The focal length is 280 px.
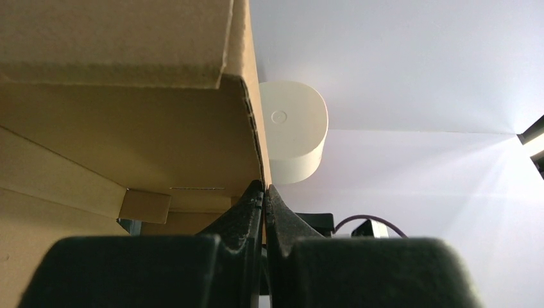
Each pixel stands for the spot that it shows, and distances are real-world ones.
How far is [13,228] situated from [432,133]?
1.040 m

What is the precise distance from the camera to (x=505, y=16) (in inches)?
22.07

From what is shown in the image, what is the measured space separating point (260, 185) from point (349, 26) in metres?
0.596

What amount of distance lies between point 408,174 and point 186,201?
79.2cm

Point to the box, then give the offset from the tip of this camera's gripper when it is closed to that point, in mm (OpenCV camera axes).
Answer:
[147, 135], offset (-55, -28, -16)

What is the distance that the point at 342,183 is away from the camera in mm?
878

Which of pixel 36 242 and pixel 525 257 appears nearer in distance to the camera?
pixel 36 242

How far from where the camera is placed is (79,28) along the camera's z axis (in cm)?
6.2

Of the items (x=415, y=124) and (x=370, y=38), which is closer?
(x=370, y=38)

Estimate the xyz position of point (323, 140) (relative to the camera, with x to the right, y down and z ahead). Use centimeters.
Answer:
(13.4, -3.9, 65.7)

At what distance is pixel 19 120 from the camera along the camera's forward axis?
5.10 inches

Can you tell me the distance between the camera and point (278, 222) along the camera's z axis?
0.300 ft

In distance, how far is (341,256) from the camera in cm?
3.3

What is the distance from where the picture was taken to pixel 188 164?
169 mm

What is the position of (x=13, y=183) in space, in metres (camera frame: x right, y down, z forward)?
(-0.132, 0.014, 0.142)

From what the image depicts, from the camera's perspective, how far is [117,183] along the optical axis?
22.8 centimetres

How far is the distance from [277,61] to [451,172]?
0.634 meters

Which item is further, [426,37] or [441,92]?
[441,92]
